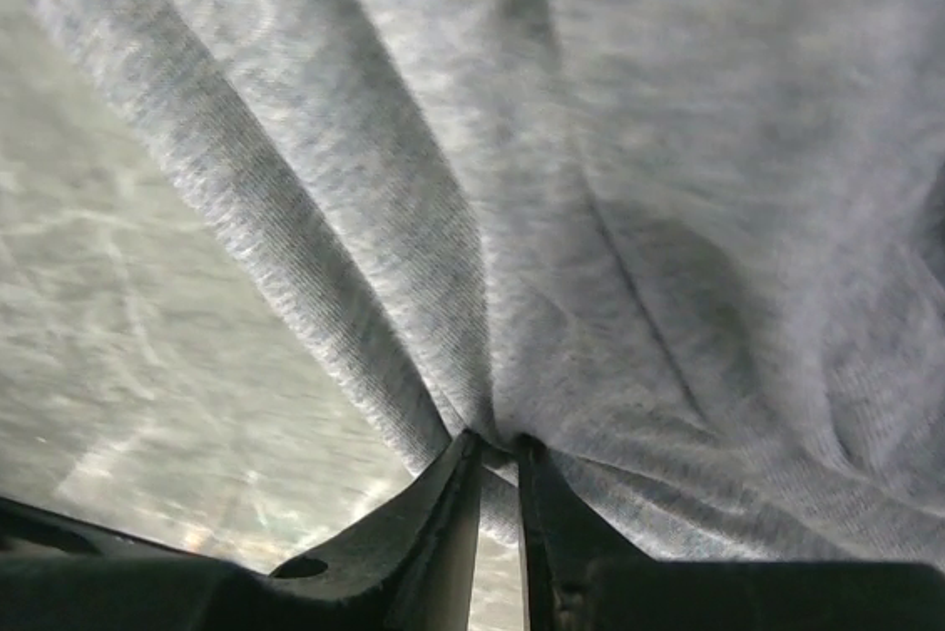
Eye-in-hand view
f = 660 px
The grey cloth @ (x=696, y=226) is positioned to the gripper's right.
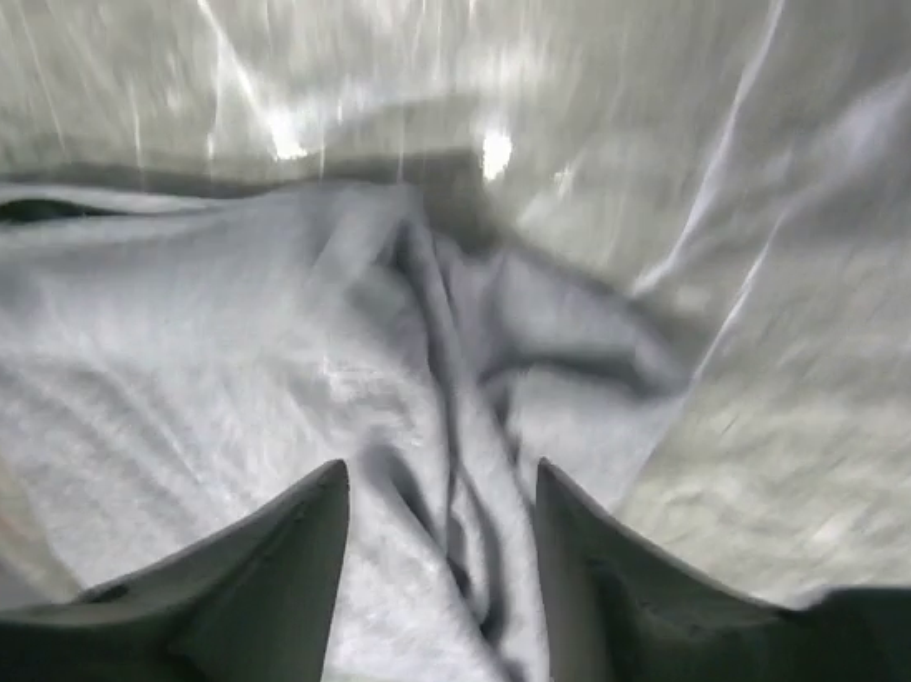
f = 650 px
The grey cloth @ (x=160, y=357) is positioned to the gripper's left.
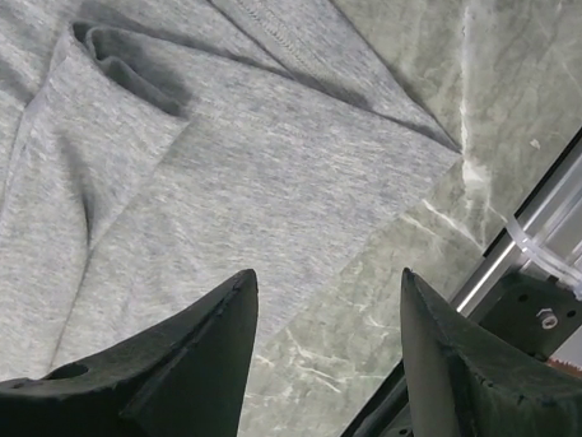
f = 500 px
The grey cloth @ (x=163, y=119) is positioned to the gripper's left.
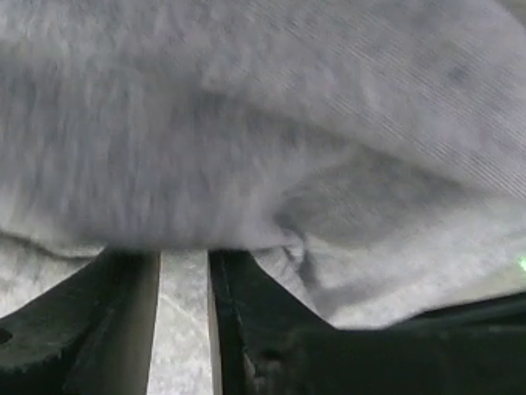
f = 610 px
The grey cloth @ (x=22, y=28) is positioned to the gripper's left.
